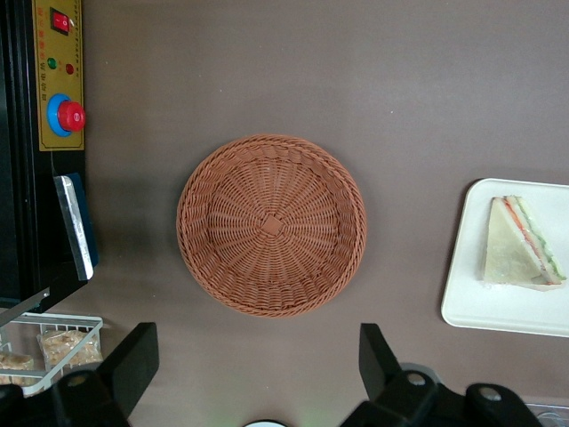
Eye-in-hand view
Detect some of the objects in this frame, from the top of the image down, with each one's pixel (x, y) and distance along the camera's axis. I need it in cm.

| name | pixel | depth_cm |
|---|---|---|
| black machine | [43, 116] | 45.0 |
| brown wicker basket | [268, 225] | 57.1 |
| sandwich | [517, 253] | 51.7 |
| white square plate | [468, 302] | 60.3 |
| plastic food bag | [54, 344] | 61.6 |
| white wire basket | [44, 379] | 48.6 |

